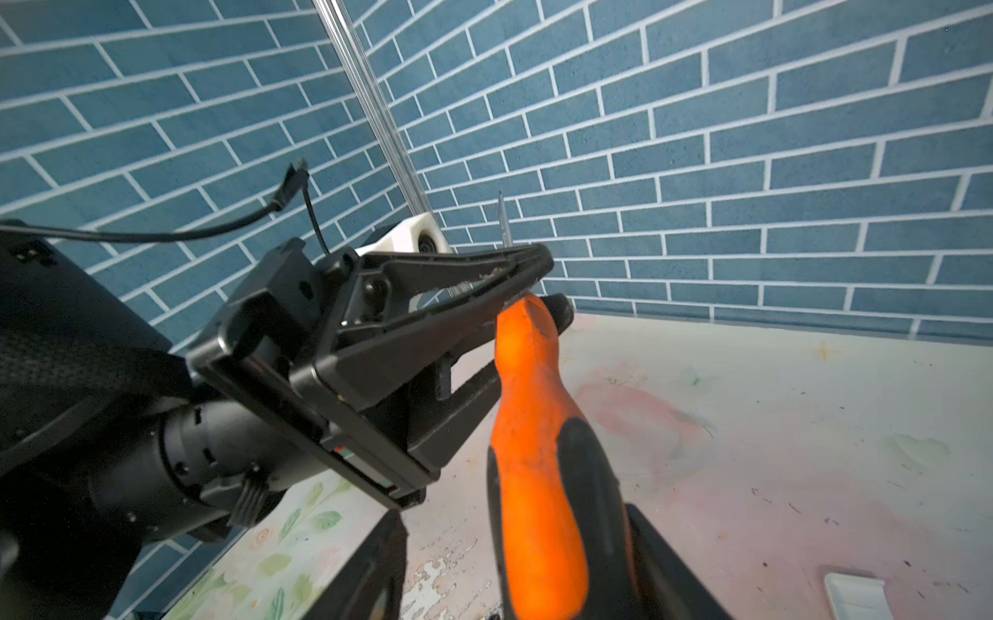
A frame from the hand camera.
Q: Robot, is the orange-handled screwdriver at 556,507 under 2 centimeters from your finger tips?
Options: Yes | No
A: No
